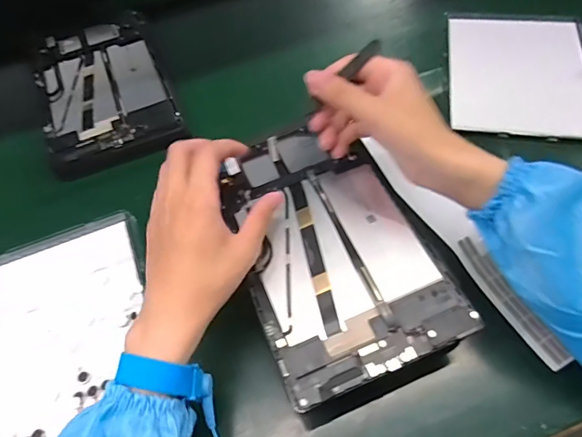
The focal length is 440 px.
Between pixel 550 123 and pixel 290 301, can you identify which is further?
pixel 550 123

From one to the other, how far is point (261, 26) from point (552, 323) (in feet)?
2.255

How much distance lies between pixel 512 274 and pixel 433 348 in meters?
0.079

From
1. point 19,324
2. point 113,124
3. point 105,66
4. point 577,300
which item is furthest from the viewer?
point 105,66

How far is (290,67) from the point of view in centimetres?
83.5

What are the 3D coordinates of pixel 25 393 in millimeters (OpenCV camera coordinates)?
(-223, 148, 363)

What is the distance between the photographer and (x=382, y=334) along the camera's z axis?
12.56 inches

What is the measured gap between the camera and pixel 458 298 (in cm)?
32.7

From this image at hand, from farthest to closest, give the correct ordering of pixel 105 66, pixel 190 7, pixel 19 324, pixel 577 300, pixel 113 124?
pixel 190 7
pixel 105 66
pixel 113 124
pixel 19 324
pixel 577 300

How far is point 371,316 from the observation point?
32.7cm

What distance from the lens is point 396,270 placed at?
346mm

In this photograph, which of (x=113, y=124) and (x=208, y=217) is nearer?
(x=208, y=217)

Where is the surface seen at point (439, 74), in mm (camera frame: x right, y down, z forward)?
(174, -168, 517)

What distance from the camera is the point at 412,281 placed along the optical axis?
0.339m

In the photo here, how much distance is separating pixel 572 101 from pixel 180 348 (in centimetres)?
50.4

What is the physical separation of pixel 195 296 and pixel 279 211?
12.1 centimetres

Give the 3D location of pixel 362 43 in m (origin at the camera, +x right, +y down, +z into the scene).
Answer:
(0.127, -0.310, 0.785)

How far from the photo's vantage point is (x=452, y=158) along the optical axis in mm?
326

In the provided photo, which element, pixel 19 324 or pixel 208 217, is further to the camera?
pixel 19 324

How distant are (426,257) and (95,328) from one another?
0.971 feet

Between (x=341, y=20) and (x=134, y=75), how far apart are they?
40.2 cm

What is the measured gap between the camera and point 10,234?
57.8 cm

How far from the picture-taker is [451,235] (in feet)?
1.320
